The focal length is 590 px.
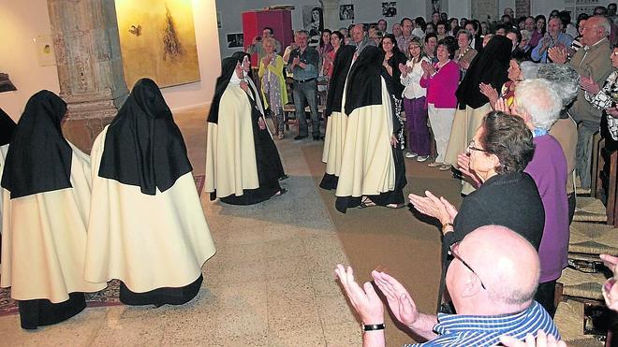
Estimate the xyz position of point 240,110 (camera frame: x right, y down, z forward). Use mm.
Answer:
(-799, -729, 6824)

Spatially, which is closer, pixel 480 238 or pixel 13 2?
pixel 480 238

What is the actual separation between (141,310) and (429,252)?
2.57 meters

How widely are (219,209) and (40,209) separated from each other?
2875 mm

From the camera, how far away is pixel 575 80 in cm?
395

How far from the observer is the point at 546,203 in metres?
3.12

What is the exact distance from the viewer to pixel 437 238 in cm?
572

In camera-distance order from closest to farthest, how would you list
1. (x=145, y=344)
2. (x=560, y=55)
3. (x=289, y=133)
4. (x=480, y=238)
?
(x=480, y=238) → (x=145, y=344) → (x=560, y=55) → (x=289, y=133)

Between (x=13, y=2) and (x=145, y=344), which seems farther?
(x=13, y=2)

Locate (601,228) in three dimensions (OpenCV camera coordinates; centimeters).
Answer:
(214, 40, 429)

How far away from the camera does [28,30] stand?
1020cm

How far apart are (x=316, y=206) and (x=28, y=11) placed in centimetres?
663

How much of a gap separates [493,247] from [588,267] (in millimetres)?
2452

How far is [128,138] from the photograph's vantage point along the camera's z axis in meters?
4.36

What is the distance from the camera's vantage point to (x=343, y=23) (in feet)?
61.8

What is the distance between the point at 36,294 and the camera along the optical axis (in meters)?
4.40

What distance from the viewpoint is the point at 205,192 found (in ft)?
25.3

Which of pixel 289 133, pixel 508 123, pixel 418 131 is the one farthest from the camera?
pixel 289 133

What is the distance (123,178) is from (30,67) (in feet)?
23.9

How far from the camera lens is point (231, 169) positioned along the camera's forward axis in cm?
694

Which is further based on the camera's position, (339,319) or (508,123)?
(339,319)

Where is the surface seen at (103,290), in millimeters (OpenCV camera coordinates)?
(-1771, 1008, 5062)

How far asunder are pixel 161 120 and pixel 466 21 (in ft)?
28.6
